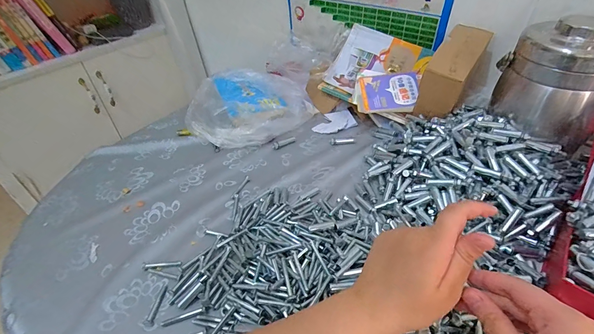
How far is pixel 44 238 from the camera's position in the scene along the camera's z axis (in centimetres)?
50.9

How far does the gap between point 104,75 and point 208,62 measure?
0.396 meters

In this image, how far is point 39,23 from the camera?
3.384 ft

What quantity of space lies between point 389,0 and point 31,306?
2.933 ft

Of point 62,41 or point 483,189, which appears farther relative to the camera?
point 62,41

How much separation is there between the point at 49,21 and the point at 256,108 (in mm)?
892

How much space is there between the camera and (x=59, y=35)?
1.117 m

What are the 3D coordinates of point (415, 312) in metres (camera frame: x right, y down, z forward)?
(0.088, 0.108, 0.227)

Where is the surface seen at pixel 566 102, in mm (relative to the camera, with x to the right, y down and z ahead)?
(429, -102, 489)

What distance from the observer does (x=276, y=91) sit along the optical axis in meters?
0.760

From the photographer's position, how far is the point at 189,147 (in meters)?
0.677

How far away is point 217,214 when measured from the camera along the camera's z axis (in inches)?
20.66

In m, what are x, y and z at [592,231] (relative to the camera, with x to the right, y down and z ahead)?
(0.335, 0.073, 0.349)

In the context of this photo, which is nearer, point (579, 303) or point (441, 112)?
point (579, 303)

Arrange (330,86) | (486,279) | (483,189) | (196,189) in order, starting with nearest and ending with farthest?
(486,279) < (483,189) < (196,189) < (330,86)

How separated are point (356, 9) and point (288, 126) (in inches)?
15.31

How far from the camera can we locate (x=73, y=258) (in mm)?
468

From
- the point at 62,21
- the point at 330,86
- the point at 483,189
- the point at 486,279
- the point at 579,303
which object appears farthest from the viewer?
the point at 62,21

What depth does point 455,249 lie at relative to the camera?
22.9cm

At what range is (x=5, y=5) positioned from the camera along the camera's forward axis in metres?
0.901

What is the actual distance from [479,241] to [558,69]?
0.422m

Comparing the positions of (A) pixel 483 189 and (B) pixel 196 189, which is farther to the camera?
(B) pixel 196 189

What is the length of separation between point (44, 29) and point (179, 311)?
3.854ft
